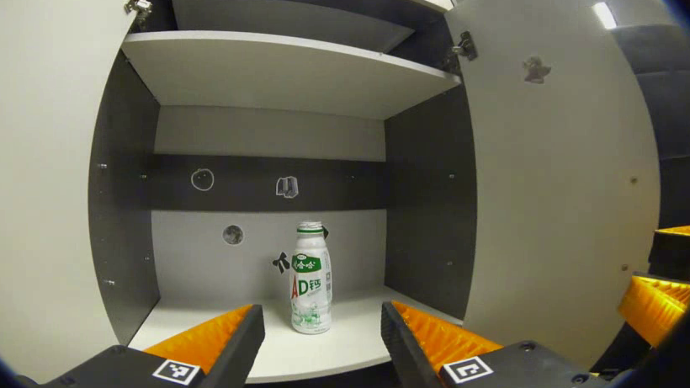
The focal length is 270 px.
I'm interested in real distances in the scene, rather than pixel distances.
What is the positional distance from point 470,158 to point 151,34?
1.596 feet

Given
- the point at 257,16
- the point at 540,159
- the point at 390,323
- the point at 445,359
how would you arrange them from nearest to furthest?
the point at 445,359, the point at 390,323, the point at 540,159, the point at 257,16

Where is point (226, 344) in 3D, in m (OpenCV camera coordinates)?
(-0.054, 0.083, 0.101)

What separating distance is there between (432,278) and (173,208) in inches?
19.96

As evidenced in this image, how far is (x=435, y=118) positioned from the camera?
18.02 inches

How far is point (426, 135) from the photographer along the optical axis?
485 mm

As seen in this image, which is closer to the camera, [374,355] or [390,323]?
[390,323]

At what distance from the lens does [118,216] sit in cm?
26.0

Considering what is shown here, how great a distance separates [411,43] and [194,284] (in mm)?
722

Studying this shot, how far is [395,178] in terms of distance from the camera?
0.582m

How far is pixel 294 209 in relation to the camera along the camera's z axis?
1.733ft

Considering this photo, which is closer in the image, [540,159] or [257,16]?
[540,159]

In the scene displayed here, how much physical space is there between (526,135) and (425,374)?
1.058ft

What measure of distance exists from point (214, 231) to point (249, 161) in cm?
17.2

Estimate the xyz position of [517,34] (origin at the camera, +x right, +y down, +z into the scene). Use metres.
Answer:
(0.246, -0.238, 0.249)

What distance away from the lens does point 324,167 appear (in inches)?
21.77

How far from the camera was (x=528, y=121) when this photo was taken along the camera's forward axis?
0.271 meters

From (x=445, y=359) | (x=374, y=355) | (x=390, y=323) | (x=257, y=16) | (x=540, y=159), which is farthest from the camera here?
(x=257, y=16)

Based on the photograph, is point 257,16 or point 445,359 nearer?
point 445,359

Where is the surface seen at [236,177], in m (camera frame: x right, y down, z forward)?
(-0.208, -0.035, 0.483)

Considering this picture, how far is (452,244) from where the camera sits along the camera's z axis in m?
0.418

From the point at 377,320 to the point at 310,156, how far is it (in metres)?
0.384

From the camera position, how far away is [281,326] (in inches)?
15.57
